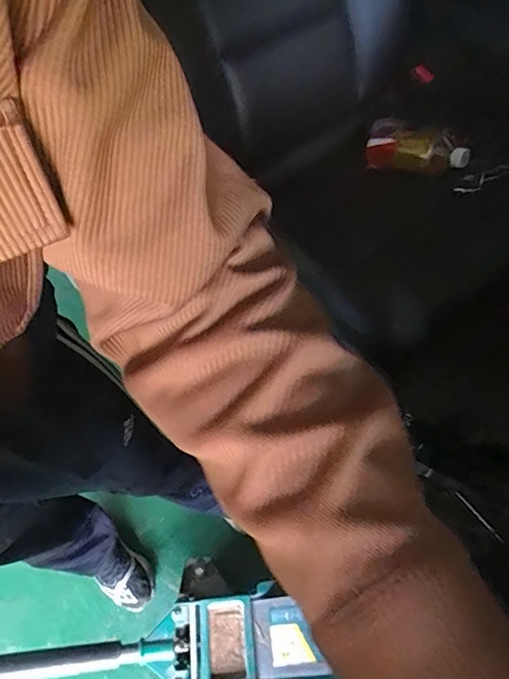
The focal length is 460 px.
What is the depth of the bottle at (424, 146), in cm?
81.7
